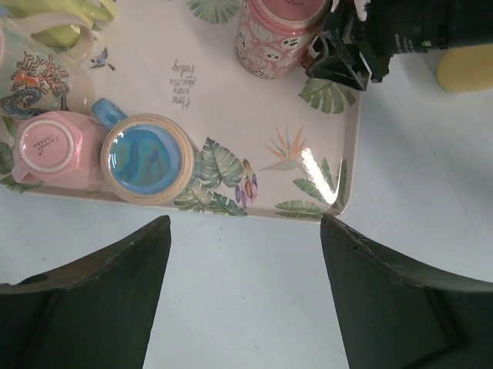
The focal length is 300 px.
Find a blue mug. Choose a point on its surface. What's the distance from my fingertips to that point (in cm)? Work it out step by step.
Where the fingertips would meet: at (245, 222), depth ≈ 14.9 cm
Blue mug: at (149, 157), depth ≈ 26.8 cm
Ahead = object depth − fingertip depth = 26.8 − 14.9 = 11.9 cm
Right of the fingertips ≈ -8.7 cm
Down from the fingertips ≈ -4.4 cm
Distance = √(ahead² + right² + down²) = √(11.9² + (-8.7)² + (-4.4)²) = 15.4 cm
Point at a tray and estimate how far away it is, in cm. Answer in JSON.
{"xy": [276, 138], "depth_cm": 39.7}
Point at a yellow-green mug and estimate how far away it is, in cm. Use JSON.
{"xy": [64, 36], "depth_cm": 33.7}
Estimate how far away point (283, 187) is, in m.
0.398
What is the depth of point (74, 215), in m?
0.376
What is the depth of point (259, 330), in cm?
40.0
